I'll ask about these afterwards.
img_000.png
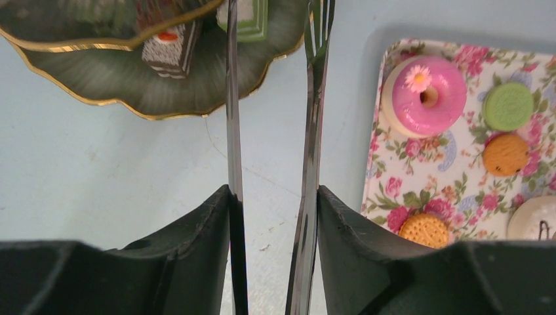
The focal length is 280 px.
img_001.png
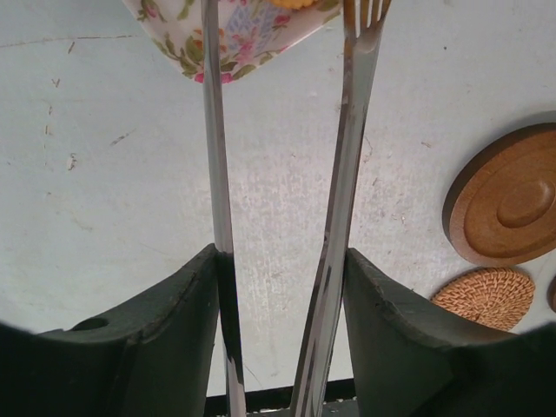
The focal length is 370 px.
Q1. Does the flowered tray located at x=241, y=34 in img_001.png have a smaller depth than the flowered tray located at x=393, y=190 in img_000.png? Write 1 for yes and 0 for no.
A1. 1

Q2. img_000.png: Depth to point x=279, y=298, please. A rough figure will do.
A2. 28 centimetres.

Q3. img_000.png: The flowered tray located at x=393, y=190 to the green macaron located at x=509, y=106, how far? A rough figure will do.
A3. 13 centimetres.

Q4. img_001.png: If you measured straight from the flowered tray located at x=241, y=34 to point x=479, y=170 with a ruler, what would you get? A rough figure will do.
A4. 16 centimetres.

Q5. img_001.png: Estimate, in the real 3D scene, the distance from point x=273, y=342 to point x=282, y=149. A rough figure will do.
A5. 18 centimetres.

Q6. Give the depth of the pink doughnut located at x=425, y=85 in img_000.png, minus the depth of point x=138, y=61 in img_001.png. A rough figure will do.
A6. 4 centimetres.

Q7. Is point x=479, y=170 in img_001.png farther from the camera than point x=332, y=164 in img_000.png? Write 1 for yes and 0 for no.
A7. 0

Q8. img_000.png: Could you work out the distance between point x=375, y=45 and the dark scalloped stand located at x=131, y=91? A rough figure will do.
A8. 21 centimetres.

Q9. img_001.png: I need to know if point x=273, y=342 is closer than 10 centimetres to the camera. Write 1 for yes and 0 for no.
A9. 0

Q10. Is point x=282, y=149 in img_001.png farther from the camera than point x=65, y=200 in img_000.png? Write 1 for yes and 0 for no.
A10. 0

